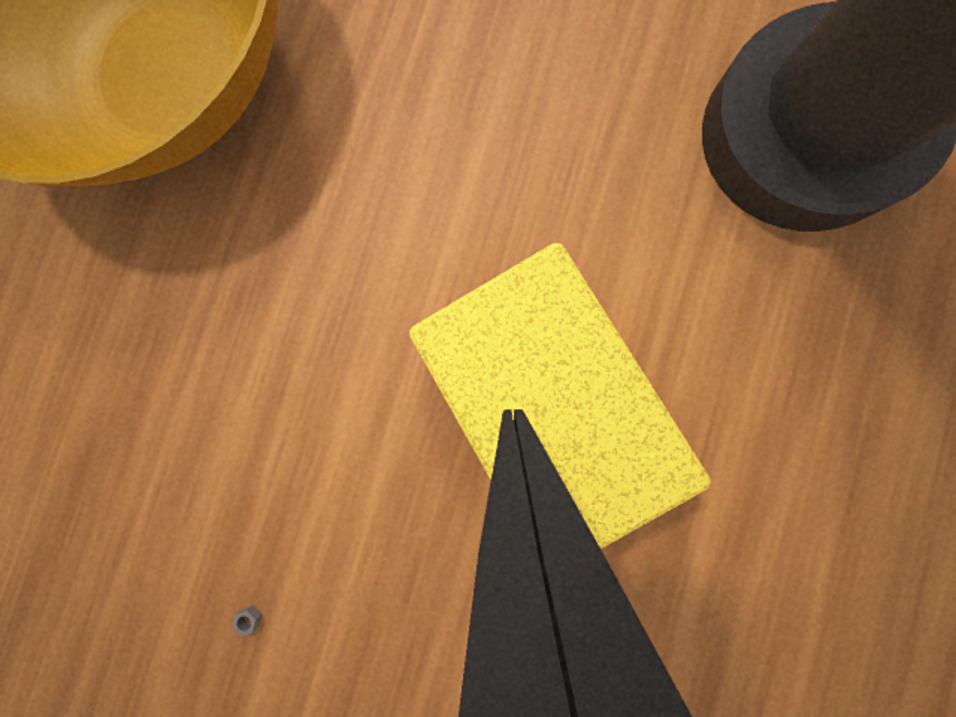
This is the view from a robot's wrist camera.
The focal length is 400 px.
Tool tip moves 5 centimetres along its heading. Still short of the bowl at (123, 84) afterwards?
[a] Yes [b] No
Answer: a
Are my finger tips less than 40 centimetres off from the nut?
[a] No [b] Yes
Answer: b
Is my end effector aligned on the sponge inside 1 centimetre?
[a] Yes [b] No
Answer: b
